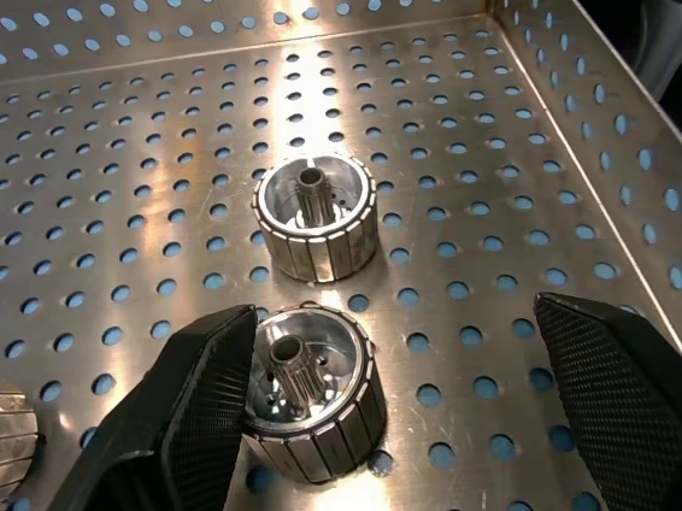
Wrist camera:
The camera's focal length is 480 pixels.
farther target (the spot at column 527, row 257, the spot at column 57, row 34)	The spot at column 57, row 34.
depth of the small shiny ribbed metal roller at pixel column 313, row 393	10.0 cm.
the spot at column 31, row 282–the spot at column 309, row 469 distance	11.4 cm.
